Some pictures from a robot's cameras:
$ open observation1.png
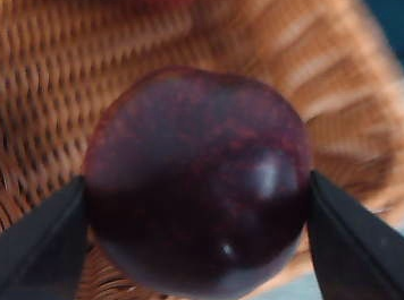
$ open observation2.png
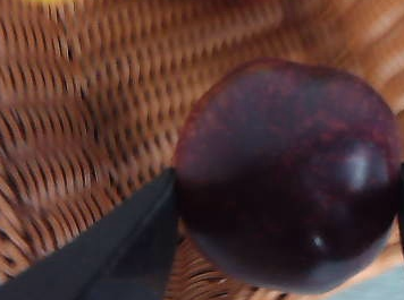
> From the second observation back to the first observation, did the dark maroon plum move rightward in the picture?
No.
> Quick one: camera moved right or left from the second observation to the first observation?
Right.
